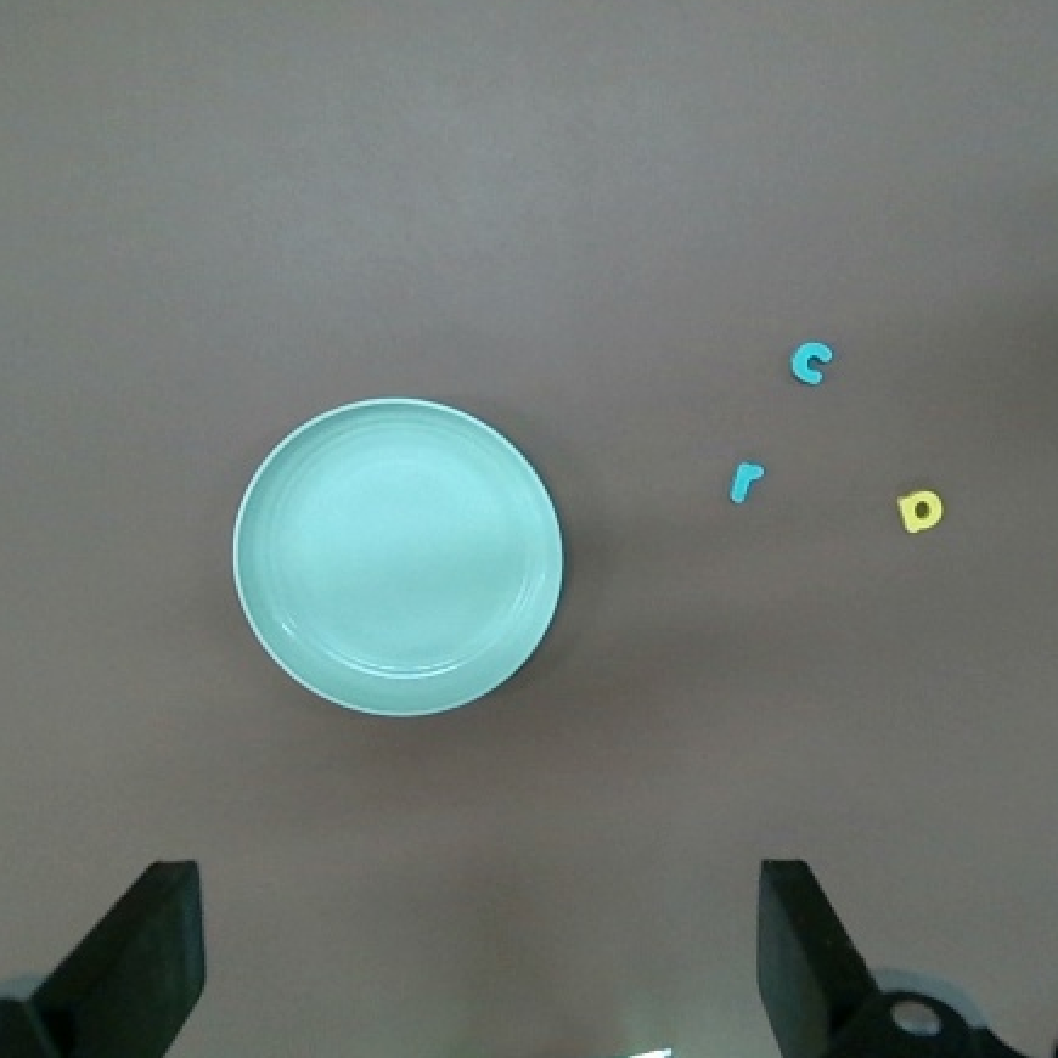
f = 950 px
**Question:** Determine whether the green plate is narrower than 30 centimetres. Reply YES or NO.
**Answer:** YES

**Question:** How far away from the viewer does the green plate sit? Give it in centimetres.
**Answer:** 58.6

